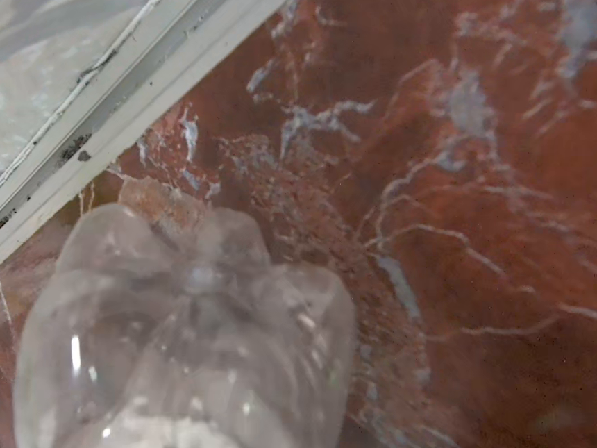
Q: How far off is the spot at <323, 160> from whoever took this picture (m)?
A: 0.101 m
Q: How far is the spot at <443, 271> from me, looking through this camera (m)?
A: 0.095 m
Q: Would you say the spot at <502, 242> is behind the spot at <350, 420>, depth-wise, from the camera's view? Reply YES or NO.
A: NO
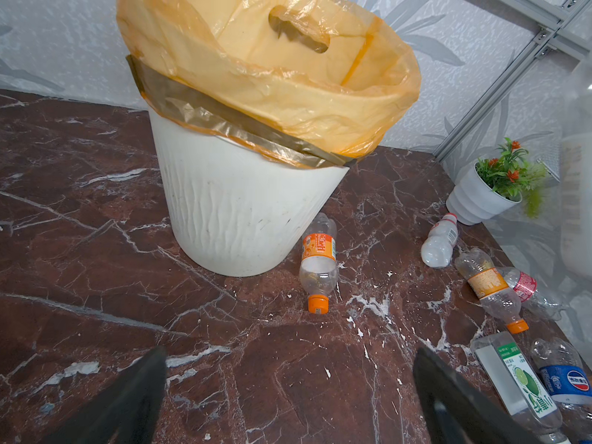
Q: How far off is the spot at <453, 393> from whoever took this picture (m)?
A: 0.074 m
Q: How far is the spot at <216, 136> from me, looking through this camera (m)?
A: 0.187 m
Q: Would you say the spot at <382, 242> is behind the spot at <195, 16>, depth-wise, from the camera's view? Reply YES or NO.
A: YES
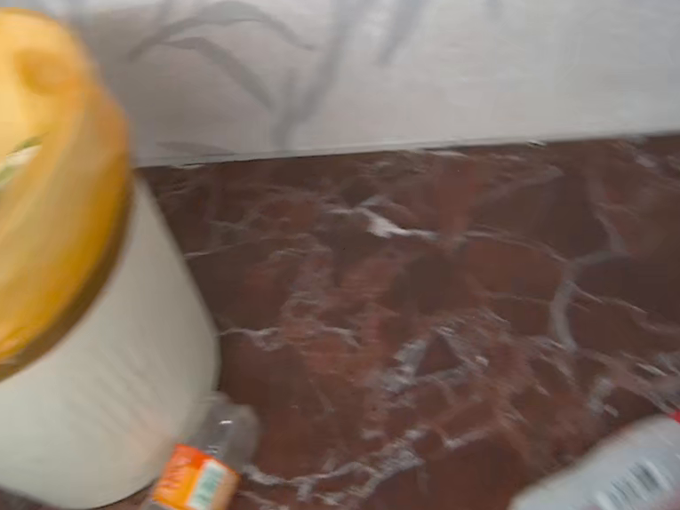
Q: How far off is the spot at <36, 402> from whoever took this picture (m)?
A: 0.359 m
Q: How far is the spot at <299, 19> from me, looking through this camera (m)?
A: 0.594 m
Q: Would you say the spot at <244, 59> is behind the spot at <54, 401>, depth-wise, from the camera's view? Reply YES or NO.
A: YES
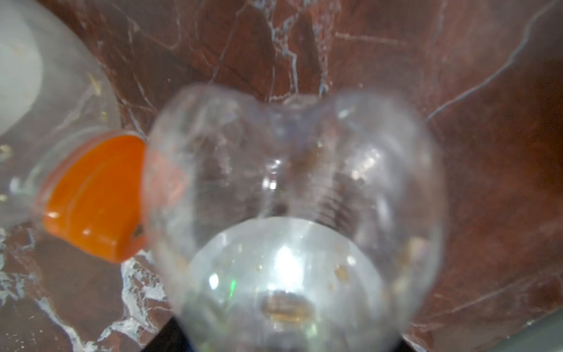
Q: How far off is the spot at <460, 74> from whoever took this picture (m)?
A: 0.068 m
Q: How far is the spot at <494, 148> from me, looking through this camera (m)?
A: 0.075 m
